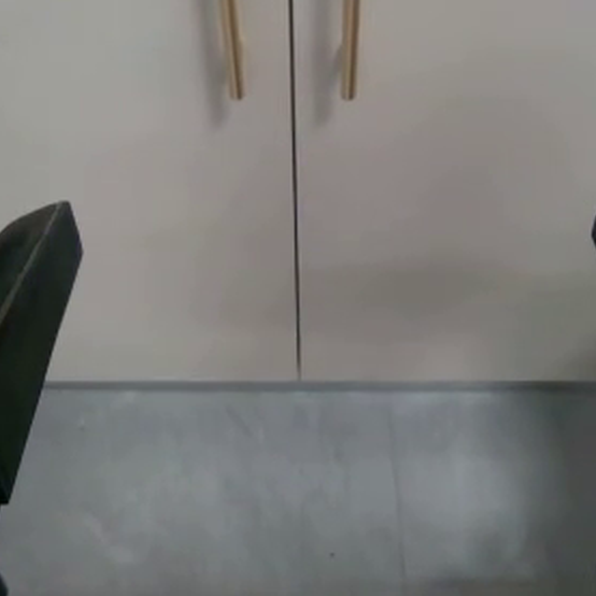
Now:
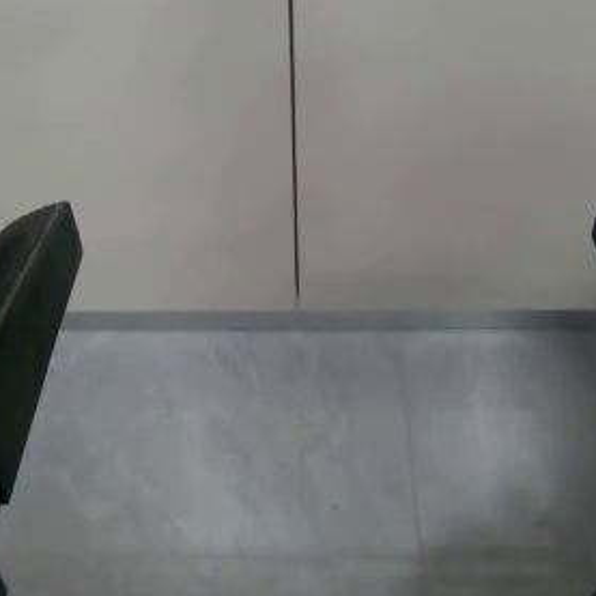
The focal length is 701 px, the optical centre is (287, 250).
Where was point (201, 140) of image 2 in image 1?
[218, 257]
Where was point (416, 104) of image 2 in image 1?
[399, 231]
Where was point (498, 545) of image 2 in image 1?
[472, 588]
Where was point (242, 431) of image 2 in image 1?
[250, 484]
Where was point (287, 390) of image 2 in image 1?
[290, 447]
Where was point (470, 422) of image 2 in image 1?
[450, 477]
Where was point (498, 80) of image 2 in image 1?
[467, 214]
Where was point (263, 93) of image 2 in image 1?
[271, 224]
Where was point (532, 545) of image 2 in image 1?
[501, 588]
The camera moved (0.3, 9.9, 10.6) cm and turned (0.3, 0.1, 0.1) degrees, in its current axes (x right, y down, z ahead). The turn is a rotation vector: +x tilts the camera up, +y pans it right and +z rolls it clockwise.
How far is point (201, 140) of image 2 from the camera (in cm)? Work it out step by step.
Match in image 1: (218, 257)
Lens distortion: small
Corrected for the turn = (218, 257) rotated by (-0.3, -0.1, -0.1) degrees = (217, 261)
Disparity in y = 261 - 140 = 121 px
Pixels from centre = 261 - 250 = 11 px
Depth = (focal length × move down - pixels from centre × move ahead) / disparity = (701 × 9.9 - 11 × 10.6) / 121 = (6939.9 - 116.6) / 121 = 6823.3 / 121 = 56.4 cm
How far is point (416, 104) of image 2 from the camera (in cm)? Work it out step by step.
Match in image 1: (399, 231)
Lens distortion: small
Corrected for the turn = (399, 231) rotated by (-0.3, -0.1, -0.1) degrees = (398, 234)
Disparity in y = 234 - 104 = 130 px
Pixels from centre = 234 - 250 = -16 px
Depth = (focal length × move down - pixels from centre × move ahead) / disparity = (701 × 9.9 - (-16) × 10.6) / 130 = (6939.9 - (-169.6)) / 130 = 7109.5 / 130 = 54.7 cm
